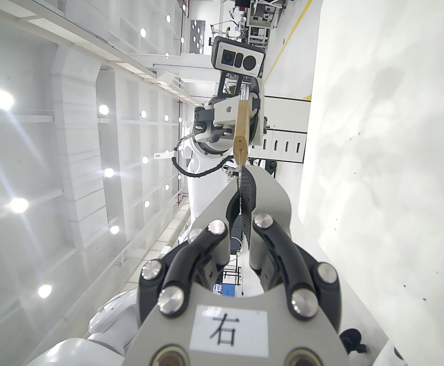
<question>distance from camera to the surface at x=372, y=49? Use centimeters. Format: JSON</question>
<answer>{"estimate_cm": 24}</answer>
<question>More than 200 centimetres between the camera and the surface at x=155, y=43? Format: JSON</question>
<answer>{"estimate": true}</answer>
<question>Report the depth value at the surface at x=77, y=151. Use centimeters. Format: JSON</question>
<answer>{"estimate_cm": 326}</answer>
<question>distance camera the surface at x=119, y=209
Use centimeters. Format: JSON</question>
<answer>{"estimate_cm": 434}</answer>
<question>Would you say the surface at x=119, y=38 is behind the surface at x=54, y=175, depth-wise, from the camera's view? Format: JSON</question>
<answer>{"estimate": true}</answer>
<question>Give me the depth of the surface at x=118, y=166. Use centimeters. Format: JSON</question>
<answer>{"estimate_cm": 416}</answer>
